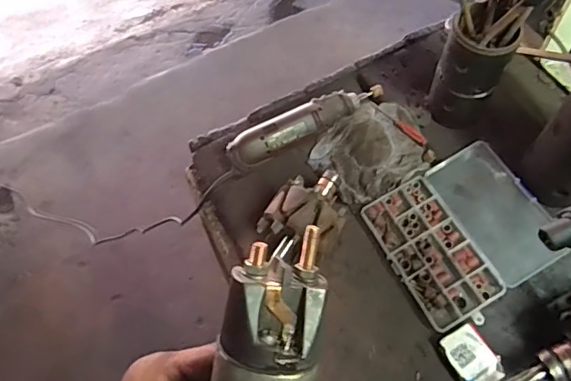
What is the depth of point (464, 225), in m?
0.60
